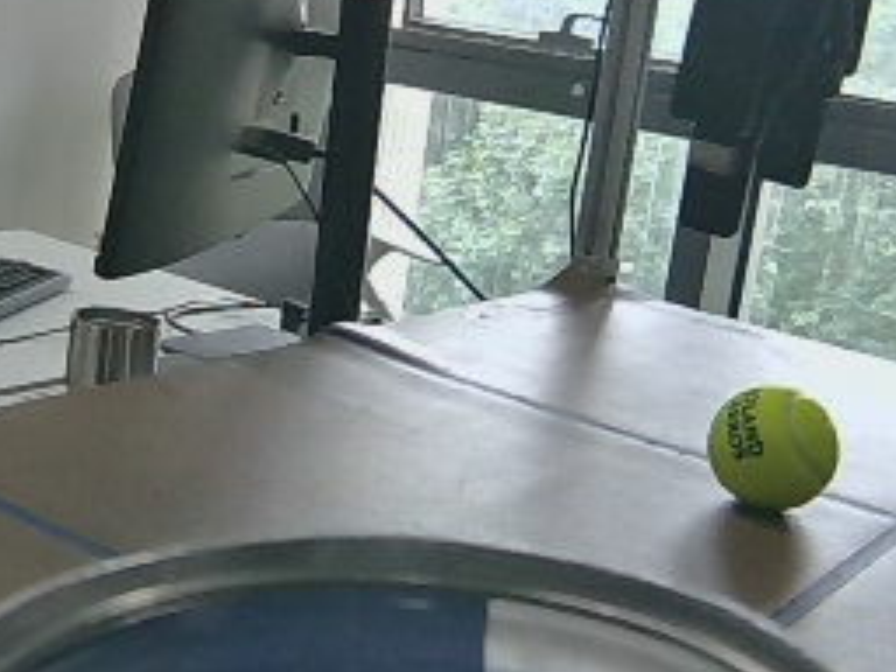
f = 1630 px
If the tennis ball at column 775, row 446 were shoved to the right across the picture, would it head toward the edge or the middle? the edge
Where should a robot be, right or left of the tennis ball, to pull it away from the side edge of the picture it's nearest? left
